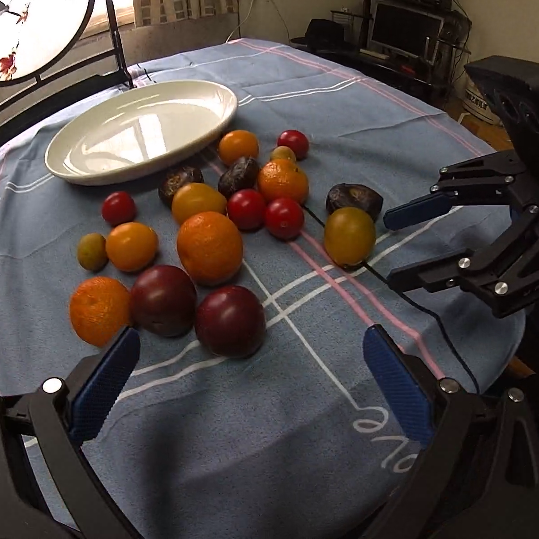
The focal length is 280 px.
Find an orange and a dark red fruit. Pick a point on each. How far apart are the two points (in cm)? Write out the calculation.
Orange: pixel (208, 242), depth ≈ 16.2 cm
Dark red fruit: pixel (231, 315), depth ≈ 13.2 cm
Offset across the image ≈ 4.0 cm
Depth offset = 16.2 - 13.2 = 3.0 cm
Distance = √(offset across the image² + depth offset²) = √(4.0² + 3.0²) = 5.0 cm
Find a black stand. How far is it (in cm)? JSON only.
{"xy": [54, 101], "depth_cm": 37.4}
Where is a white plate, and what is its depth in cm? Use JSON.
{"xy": [143, 129], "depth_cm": 32.0}
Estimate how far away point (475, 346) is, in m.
0.126
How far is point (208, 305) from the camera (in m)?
0.137
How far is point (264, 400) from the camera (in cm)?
12.9
